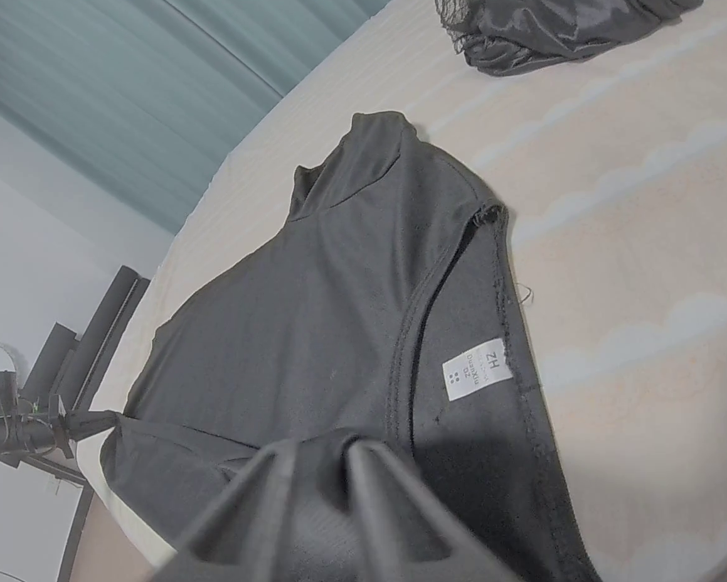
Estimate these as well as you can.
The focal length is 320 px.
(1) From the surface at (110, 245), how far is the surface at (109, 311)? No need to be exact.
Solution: Straight line: 52 cm.
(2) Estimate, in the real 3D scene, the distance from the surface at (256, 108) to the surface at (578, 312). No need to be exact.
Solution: Roughly 178 cm in a straight line.
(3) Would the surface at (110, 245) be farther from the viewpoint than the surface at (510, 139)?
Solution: yep
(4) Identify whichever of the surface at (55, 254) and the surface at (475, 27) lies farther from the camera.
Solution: Farther: the surface at (55, 254)
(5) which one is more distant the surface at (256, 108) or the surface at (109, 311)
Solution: The surface at (109, 311) is the farther one.
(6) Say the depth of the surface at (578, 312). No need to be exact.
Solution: The depth is 13 cm.
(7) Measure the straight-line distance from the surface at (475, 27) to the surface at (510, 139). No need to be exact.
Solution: About 14 cm, straight-line.
